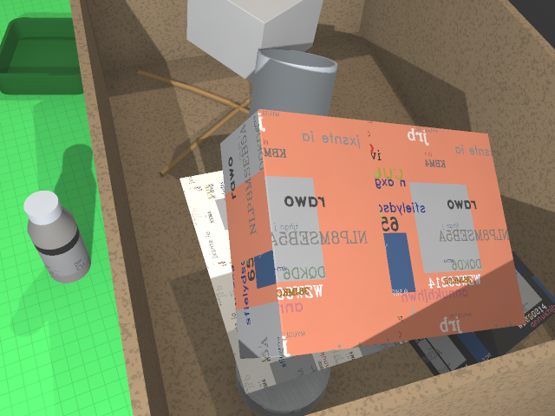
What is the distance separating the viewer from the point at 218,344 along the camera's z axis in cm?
54.5

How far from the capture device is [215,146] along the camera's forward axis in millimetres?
704

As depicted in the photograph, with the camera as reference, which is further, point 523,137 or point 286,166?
point 523,137

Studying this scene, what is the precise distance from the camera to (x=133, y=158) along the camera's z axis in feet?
2.251

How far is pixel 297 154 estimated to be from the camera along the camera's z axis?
1.207 ft

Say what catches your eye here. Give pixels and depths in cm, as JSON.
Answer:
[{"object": "bottle", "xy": [56, 237], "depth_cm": 52.3}]

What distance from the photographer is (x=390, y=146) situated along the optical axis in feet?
1.342

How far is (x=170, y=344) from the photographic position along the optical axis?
0.543 meters

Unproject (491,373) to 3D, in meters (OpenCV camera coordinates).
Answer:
(0.118, 0.092, 0.313)

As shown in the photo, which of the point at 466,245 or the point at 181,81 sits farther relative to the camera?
the point at 181,81

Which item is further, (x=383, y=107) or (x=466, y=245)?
(x=383, y=107)

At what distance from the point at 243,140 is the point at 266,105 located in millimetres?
169

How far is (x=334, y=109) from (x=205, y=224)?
309 millimetres

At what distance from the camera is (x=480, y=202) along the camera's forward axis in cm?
44.0

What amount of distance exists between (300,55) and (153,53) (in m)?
0.283

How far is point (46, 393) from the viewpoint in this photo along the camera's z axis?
512 millimetres

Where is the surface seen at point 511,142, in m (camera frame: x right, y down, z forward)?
(0.236, -0.066, 0.569)

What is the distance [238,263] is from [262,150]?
0.082 metres
